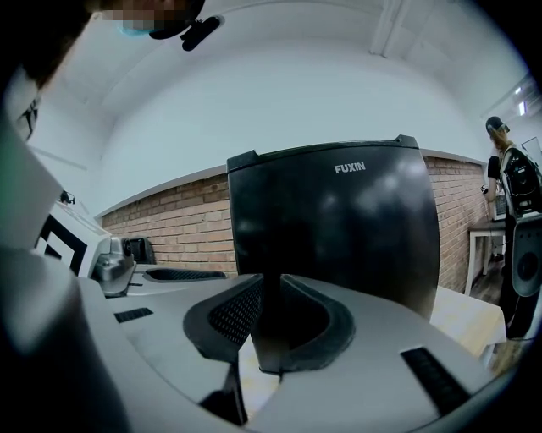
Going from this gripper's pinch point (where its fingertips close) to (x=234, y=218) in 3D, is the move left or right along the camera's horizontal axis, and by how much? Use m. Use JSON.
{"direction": "left", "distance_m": 0.057}

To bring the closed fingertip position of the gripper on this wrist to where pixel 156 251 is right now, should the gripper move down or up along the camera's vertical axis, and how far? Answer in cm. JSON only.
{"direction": "down", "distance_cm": 24.3}

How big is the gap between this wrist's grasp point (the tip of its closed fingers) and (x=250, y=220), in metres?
0.11

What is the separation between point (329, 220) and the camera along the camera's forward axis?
0.592 feet

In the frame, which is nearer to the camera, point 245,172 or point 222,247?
point 245,172

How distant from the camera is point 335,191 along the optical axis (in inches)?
7.16

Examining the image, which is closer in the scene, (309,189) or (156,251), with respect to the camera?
(309,189)

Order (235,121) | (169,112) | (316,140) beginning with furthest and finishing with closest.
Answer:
1. (169,112)
2. (235,121)
3. (316,140)

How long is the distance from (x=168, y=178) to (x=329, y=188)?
86.9cm

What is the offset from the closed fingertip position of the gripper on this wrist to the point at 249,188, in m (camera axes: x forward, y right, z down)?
(0.101, -0.030, -0.093)

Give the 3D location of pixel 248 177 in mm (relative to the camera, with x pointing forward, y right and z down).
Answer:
(209, -40, -59)

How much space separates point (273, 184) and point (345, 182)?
114 millimetres

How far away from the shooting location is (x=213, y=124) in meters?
0.64

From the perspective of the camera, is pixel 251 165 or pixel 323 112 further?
pixel 323 112

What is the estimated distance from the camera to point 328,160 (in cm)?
18.7

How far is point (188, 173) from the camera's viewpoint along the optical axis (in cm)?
62.7

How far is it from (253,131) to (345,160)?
0.58 meters

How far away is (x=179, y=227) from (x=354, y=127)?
3.979 feet

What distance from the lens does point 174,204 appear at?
76.7 cm

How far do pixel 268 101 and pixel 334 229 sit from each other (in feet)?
2.67

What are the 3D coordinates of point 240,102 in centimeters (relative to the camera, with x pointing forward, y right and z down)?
(63.8, -19.8, -67.9)

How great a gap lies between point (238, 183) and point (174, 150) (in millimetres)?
808

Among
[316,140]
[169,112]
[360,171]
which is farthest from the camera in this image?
[169,112]

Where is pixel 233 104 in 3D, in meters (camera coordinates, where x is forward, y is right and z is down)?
(0.643, -0.242, -0.675)

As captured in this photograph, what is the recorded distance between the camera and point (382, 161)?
0.567 ft

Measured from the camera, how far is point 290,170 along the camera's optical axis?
19.6 cm

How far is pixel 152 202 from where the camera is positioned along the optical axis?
800 millimetres
